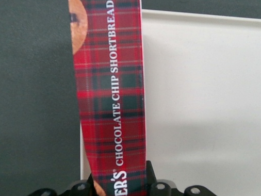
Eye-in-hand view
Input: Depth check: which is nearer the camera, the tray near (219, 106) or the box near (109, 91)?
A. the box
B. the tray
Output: A. the box
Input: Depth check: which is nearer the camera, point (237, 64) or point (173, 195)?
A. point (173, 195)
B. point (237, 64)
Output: A. point (173, 195)
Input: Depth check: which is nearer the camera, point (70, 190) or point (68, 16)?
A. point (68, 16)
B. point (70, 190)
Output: B. point (70, 190)
